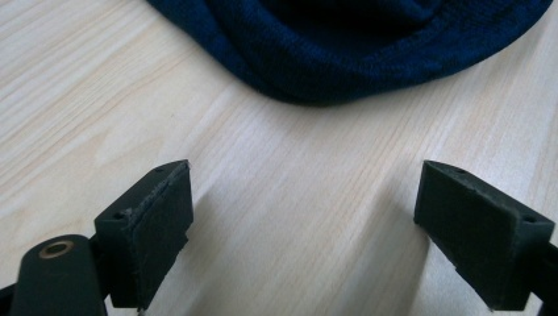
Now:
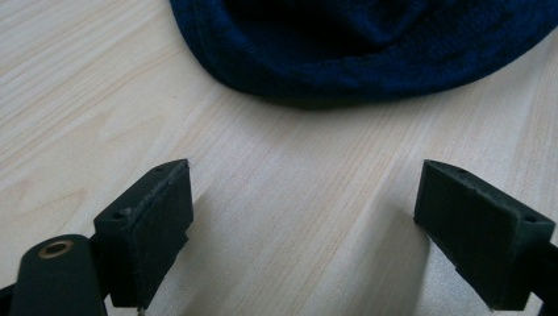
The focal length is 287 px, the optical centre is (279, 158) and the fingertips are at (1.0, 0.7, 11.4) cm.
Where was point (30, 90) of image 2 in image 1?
[24, 109]
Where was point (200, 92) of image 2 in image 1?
[200, 110]
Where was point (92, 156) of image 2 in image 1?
[89, 182]
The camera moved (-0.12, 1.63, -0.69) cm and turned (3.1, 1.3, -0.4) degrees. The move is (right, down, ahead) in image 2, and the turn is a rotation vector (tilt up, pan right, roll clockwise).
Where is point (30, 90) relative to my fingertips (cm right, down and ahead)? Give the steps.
In image 1: (24, 109)
Lens distortion: small
With the camera's turn undone = (24, 109) rotated by (-3.1, -1.3, 0.4) degrees = (15, 122)
Parallax in y = 122 - 90 = 32 px
Pixels from centre = 122 - 158 = -36 px
Depth = (focal length * move down - pixels from centre * move ahead) / parallax = (287 * 1.63 - (-36) * (-0.69)) / 32 = (467.81 - 24.84) / 32 = 442.97 / 32 = 13.8 cm
Right of the camera = (x - centre x) * depth / focal length = (30 - 279) * 13.8 / 287 = -12.0 cm
Down from the camera = (y - centre y) * depth / focal length = (90 - 158) * 13.8 / 287 = -3.3 cm
Offset = (right, down, depth) - fingertips = (-12.0, -3.3, 13.8) - (1.0, 0.7, 11.4) = (-13.0, -4.0, 2.4) cm
Between the fingers? no
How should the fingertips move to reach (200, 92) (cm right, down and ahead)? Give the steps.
In image 1: (200, 110)
Lens distortion: small
With the camera's turn undone = (200, 110) rotated by (-3.1, -1.3, 0.4) degrees = (194, 125)
Parallax in y = 125 - 92 = 33 px
Pixels from centre = 125 - 158 = -33 px
Depth = (focal length * move down - pixels from centre * move ahead) / parallax = (287 * 1.63 - (-33) * (-0.69)) / 33 = (467.81 - 22.77) / 33 = 445.04 / 33 = 13.5 cm
Right of the camera = (x - centre x) * depth / focal length = (200 - 279) * 13.5 / 287 = -3.7 cm
Down from the camera = (y - centre y) * depth / focal length = (92 - 158) * 13.5 / 287 = -3.1 cm
Offset = (right, down, depth) - fingertips = (-3.7, -3.1, 13.5) - (1.0, 0.7, 11.4) = (-4.7, -3.8, 2.1) cm
Between the fingers? no
